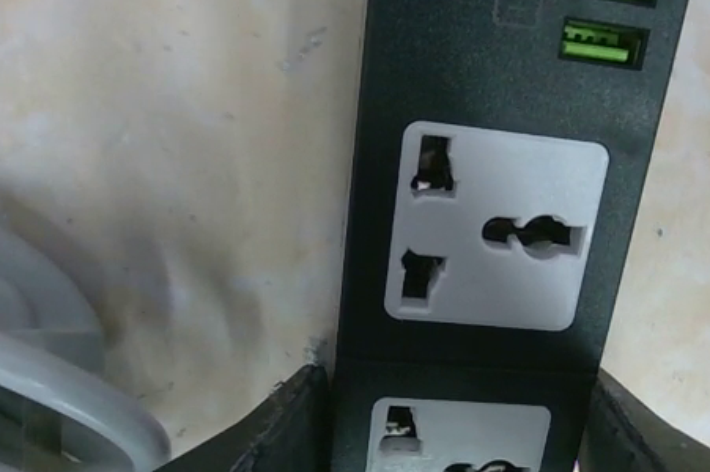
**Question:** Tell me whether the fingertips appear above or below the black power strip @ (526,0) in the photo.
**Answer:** Below

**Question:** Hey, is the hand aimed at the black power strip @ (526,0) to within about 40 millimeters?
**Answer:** No

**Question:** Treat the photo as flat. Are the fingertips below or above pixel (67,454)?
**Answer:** Above

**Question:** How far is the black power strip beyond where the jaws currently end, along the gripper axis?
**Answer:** Roughly 16 millimeters

